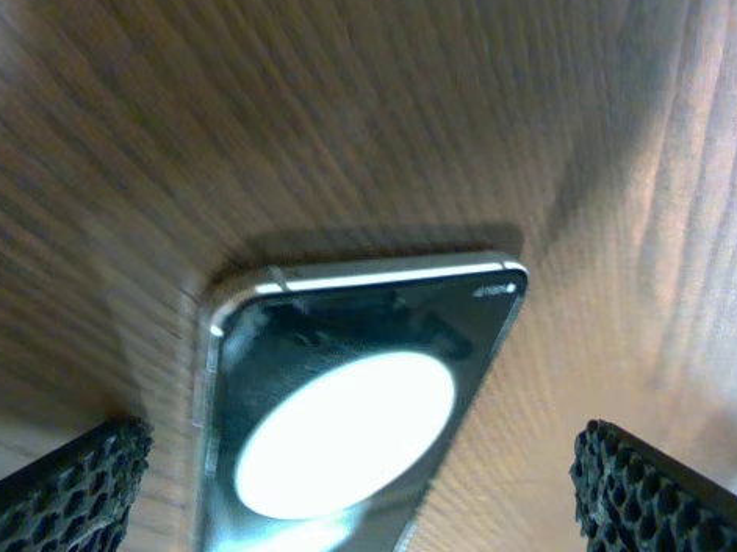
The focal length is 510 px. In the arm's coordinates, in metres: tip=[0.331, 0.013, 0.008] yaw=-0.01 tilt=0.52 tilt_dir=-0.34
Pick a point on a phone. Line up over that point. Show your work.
Phone: pixel (352, 346)
Where the gripper would land: (322, 398)
Gap right in the image ≈ 0.007 m
Gap up in the image ≈ 0.012 m
Image right, in the arm's axes = (cos(yaw), sin(yaw)) = (cos(-0.01), sin(-0.01)) = (1.000, -0.010)
Image up, in the arm's axes = (-sin(yaw), cos(yaw)) = (0.010, 1.000)
Move = gap right × image right + gap up × image up = 0.007 × (1.000, -0.010) + 0.012 × (0.010, 1.000) = (0.007, 0.012) m
Goal = tip + move = (0.331, 0.013) + (0.007, 0.012) = (0.338, 0.025) m
Distance to move = √(0.007² + 0.012²) = 0.014 m
Lined up before the move (within 0.02 m)? 0.014 < 0.02, so yes
